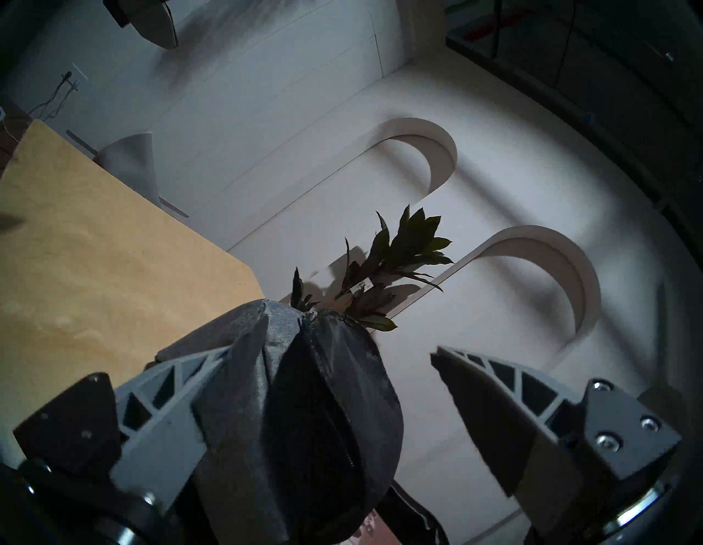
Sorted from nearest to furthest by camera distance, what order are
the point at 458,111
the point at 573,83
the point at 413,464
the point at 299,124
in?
1. the point at 413,464
2. the point at 458,111
3. the point at 299,124
4. the point at 573,83

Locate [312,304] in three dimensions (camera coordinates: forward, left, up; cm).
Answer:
(160.1, 21.5, -19.4)

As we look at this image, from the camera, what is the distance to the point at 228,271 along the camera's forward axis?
601mm

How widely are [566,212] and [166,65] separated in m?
2.640

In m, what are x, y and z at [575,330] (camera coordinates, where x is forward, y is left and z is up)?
(1.463, -1.417, -0.359)

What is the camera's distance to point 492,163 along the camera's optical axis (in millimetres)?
1756

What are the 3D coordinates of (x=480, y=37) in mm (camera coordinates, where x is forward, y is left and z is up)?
(2789, -1689, 2981)

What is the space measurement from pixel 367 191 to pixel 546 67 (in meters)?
3.272

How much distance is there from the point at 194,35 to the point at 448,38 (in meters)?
2.246

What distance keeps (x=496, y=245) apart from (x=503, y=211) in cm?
24.7

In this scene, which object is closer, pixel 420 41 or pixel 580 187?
pixel 580 187

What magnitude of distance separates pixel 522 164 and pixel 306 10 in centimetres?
179.4

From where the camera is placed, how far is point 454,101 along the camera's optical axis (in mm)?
2014

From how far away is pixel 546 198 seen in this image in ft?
5.203

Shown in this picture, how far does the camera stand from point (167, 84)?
1.398 m

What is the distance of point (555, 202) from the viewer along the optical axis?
156.2 centimetres

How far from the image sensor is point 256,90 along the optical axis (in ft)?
5.772

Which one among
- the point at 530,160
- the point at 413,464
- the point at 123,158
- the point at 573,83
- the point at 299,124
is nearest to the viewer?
the point at 413,464

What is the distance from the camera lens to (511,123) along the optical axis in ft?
6.000

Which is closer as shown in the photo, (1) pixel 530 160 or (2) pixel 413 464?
(2) pixel 413 464

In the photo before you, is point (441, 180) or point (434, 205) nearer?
point (434, 205)

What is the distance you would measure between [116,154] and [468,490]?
288.6cm

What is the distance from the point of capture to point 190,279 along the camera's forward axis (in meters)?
0.437
